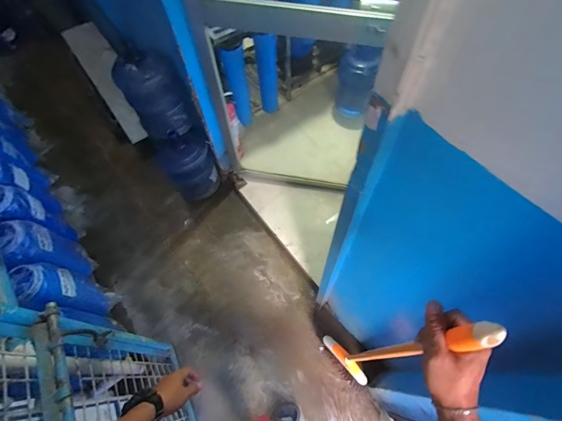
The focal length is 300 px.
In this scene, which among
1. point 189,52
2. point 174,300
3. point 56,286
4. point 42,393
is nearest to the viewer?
point 42,393

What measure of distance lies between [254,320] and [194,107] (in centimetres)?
110.4

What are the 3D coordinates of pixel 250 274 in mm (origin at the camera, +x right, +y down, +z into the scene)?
(-165, 349, 1665)

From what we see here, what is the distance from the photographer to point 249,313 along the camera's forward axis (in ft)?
5.207

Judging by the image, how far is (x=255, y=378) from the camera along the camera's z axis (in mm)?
1442

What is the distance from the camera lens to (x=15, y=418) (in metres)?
0.570

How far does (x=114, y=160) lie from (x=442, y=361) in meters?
2.163

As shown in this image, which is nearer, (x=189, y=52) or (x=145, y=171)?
(x=189, y=52)

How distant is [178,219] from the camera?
1819 mm

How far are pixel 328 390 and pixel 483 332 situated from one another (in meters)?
1.293

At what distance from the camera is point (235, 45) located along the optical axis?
4.921 ft

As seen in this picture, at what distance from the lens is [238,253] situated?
1723mm

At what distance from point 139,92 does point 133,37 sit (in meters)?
0.220

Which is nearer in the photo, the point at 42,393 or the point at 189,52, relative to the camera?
the point at 42,393

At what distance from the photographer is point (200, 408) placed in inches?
55.90

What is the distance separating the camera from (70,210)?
6.006 ft

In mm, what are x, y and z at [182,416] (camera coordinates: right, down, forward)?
(-387, 812, 1213)

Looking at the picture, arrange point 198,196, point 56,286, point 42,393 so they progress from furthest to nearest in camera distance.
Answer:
point 198,196 > point 56,286 > point 42,393

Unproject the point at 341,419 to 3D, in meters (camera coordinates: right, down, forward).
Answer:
(0.271, 0.934, 1.351)

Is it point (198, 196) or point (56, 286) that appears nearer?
point (56, 286)

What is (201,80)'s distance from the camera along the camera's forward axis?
1.373 m

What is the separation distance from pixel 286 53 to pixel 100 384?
196.3 centimetres

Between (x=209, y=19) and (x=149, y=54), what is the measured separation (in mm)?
327
